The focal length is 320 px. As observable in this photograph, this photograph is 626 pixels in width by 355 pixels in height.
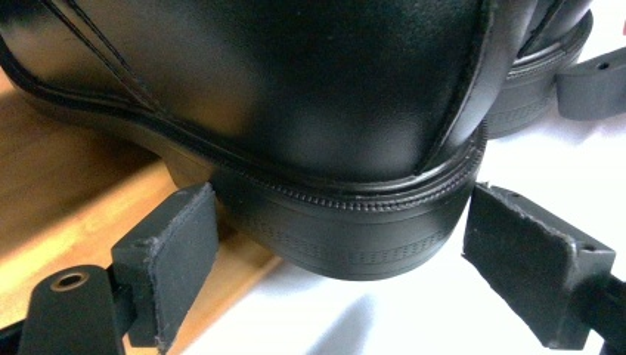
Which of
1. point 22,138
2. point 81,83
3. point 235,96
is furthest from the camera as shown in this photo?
point 22,138

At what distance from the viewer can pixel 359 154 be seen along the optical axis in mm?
72

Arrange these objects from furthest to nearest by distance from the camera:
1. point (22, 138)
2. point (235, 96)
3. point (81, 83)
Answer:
point (22, 138)
point (81, 83)
point (235, 96)

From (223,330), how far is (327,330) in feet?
0.128

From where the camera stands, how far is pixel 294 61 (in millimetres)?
67

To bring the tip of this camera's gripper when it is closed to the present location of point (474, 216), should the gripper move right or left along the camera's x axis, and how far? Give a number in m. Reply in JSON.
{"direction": "right", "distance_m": 0.035}

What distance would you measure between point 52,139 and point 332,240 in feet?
0.522

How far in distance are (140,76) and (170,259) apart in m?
0.048

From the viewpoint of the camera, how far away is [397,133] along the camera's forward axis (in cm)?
7.5

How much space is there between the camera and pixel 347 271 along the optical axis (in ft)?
0.284

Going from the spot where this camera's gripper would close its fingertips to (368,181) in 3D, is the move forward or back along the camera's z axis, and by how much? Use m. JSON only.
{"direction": "back", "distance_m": 0.041}

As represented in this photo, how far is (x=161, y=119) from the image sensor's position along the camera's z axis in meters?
0.091

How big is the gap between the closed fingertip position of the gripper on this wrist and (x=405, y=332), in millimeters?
59

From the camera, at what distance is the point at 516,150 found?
0.174m

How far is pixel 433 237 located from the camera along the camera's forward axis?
84 mm

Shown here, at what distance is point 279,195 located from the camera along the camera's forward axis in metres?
0.076

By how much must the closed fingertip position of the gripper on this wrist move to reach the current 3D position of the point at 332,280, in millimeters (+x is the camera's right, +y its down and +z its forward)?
(-1, 35, 18)

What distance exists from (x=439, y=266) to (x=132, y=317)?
11.7 cm

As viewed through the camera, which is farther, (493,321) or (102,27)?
(493,321)

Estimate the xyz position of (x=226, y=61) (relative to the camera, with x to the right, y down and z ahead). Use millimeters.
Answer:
(-20, -27, 74)

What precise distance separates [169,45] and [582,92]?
19.6 cm

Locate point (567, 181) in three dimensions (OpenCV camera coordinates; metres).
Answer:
(0.132, 0.002, 0.165)

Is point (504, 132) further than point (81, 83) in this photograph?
Yes

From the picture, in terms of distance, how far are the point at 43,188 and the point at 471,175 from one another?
0.174 metres

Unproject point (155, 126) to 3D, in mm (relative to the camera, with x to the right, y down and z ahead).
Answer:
(-45, -15, 91)

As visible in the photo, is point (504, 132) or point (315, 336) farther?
point (504, 132)

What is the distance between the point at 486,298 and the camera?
0.132m
